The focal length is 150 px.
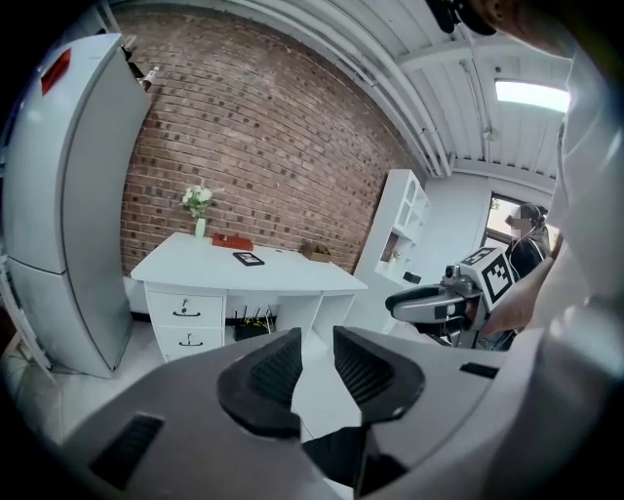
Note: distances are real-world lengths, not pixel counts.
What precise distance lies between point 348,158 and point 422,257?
1.95 m

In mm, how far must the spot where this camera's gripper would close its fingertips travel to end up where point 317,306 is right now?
799

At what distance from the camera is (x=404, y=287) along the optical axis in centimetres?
129.2

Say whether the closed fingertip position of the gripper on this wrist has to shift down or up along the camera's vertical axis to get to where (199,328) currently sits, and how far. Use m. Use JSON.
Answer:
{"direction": "down", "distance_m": 0.279}

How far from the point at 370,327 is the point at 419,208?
163.5cm

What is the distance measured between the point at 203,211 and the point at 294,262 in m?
0.69

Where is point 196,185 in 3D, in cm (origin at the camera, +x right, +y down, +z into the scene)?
(-73.5, -41.9, 72.5)

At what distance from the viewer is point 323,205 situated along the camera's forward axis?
4.164 ft

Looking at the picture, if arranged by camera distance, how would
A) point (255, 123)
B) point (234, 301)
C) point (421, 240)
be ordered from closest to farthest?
point (255, 123) → point (234, 301) → point (421, 240)

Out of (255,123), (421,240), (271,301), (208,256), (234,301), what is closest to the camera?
(208,256)

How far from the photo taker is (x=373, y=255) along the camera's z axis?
154.8cm

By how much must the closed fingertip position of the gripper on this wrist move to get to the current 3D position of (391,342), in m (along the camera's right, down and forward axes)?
(0.038, 0.000, -0.036)

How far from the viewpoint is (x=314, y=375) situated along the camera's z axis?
3.080 ft

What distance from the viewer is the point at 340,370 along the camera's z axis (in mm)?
93

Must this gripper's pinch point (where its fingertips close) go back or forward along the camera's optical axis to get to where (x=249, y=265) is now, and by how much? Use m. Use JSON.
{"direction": "forward", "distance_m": 0.580}

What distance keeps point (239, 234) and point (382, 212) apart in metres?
1.44

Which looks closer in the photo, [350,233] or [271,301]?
[271,301]

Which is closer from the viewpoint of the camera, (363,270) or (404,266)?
(363,270)

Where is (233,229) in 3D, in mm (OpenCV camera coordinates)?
(-568, -157, 950)

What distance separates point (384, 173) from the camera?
154.1 cm

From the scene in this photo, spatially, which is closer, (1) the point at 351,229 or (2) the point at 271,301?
(2) the point at 271,301

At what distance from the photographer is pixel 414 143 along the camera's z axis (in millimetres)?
1523

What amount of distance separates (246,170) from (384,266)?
6.133ft

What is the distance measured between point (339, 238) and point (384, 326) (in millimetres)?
1046

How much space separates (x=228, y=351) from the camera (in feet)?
0.22

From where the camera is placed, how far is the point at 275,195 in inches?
40.33

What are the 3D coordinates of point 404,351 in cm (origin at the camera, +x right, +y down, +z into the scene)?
(4.7, 5.2, 6.1)
